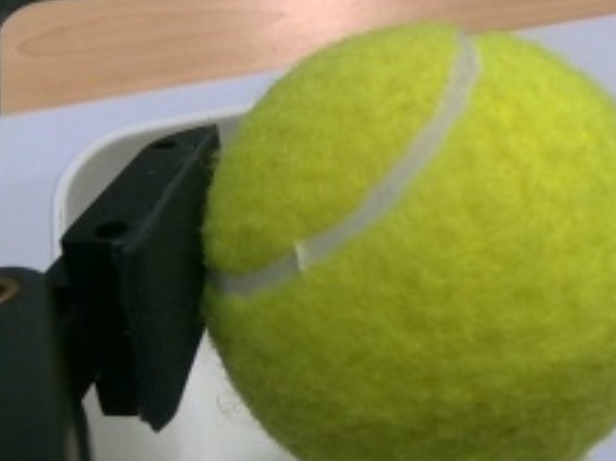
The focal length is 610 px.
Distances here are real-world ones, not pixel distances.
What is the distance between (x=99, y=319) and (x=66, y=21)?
315 millimetres

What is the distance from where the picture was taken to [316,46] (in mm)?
338

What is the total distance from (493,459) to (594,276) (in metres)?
0.026

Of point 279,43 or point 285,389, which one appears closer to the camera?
point 285,389

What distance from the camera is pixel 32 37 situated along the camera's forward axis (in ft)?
1.132

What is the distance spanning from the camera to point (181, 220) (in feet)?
0.297

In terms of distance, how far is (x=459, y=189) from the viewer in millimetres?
70

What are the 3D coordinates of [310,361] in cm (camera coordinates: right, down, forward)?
(0.1, 1.6, 7.7)

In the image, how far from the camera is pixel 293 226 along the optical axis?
0.079 meters

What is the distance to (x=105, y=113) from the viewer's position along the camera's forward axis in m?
0.292

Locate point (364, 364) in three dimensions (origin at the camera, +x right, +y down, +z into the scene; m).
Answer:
(0.007, 0.016, 0.074)

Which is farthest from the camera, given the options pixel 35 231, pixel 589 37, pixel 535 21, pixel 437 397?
pixel 535 21

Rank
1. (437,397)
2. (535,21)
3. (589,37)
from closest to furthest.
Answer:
(437,397) < (589,37) < (535,21)

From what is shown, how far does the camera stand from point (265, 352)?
82 mm

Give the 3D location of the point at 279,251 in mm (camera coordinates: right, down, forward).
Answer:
(-3, 3, 80)

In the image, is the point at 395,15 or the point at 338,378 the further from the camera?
the point at 395,15

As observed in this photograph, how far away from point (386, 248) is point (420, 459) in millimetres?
28

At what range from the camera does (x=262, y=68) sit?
0.330m

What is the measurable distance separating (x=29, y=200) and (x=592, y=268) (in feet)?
0.812

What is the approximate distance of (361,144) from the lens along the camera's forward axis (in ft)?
0.247
